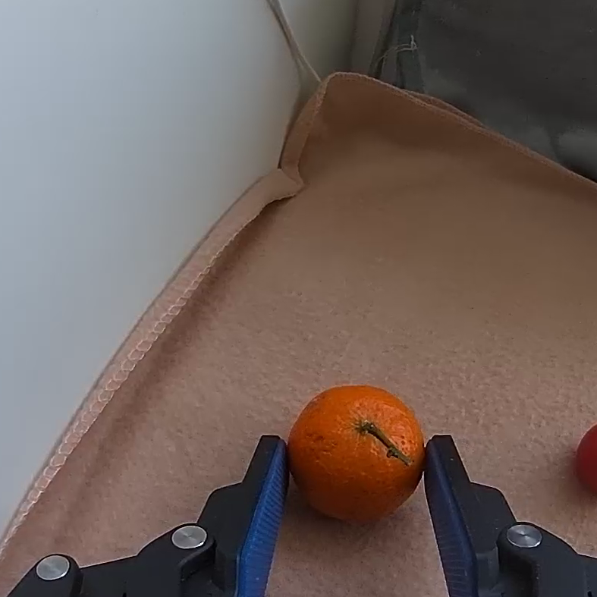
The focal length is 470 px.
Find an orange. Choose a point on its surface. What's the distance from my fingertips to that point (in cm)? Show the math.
Where the fingertips would meet: pixel (357, 450), depth ≈ 13.1 cm
Orange: pixel (356, 452), depth ≈ 10.6 cm
Ahead = object depth - fingertip depth = 10.6 - 13.1 = -2.5 cm
Right of the fingertips ≈ 0.0 cm
Down from the fingertips ≈ -0.6 cm
Total distance = √(ahead² + right² + down²) = √((-2.5)² + 0.0² + (-0.6)²) = 2.6 cm
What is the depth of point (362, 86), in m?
0.21
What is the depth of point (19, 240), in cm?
7.9
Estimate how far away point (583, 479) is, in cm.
13.2
